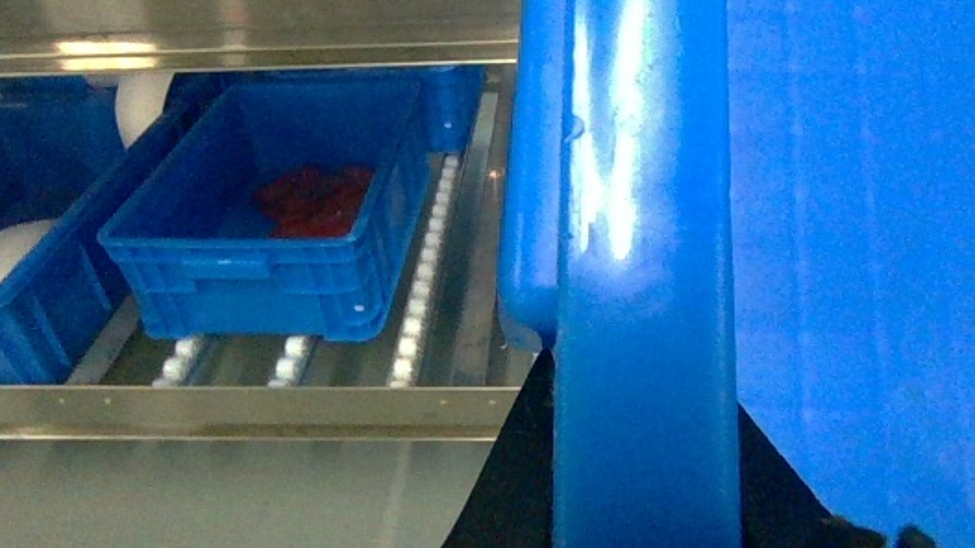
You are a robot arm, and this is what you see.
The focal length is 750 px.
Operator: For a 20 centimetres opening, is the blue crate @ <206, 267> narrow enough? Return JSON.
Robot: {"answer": false}
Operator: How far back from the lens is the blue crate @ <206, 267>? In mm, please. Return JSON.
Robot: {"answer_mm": 922}
